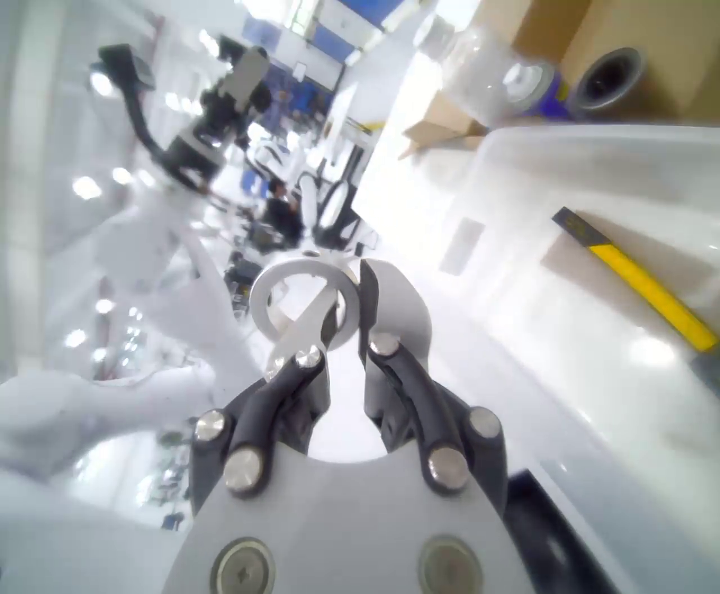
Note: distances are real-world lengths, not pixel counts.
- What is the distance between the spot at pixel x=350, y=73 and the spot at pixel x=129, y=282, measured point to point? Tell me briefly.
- Roughly 568.4 cm.
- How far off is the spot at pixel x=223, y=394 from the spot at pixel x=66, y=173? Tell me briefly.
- Approximately 503.7 cm.
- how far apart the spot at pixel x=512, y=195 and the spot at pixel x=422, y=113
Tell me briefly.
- Roughly 37.5 cm.
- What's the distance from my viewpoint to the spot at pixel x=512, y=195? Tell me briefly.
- 32.8 cm, roughly.
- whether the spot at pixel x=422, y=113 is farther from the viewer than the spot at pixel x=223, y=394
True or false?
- true
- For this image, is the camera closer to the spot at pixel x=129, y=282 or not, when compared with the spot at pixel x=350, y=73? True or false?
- true
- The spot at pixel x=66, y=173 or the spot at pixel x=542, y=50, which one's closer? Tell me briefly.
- The spot at pixel x=542, y=50, by the look of it.
